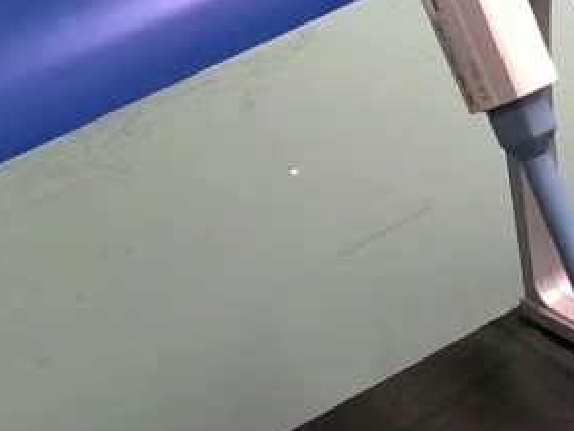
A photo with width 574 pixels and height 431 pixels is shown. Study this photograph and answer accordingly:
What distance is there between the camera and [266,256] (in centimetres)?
72.2

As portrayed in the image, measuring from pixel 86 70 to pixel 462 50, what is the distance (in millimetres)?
107

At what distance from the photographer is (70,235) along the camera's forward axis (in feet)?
2.20

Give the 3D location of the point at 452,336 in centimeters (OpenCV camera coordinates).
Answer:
(16.6, 12.1, 79.4)

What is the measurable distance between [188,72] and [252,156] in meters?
0.45

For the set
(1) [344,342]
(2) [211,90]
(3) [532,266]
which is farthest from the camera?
(1) [344,342]

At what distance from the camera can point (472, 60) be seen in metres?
0.23

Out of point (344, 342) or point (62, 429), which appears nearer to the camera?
point (62, 429)

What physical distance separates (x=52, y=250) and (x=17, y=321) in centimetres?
6.7

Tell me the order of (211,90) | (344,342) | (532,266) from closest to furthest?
(532,266)
(211,90)
(344,342)

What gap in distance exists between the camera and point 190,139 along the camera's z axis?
2.235 ft

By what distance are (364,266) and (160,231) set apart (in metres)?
0.19

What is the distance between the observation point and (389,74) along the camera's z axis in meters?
0.72

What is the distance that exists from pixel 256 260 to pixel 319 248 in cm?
6.0

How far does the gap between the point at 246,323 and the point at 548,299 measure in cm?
36.9

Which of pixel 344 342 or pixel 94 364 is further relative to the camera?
pixel 344 342

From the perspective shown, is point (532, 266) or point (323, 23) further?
point (323, 23)

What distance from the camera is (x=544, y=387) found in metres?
0.37

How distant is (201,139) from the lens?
0.68 metres

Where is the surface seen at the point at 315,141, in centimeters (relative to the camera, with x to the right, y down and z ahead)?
(2.6, -6.4, 71.4)

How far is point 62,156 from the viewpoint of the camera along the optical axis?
0.66 meters

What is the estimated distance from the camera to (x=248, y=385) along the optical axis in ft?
2.43

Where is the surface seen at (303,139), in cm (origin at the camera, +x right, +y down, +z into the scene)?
(1.5, -6.5, 71.0)
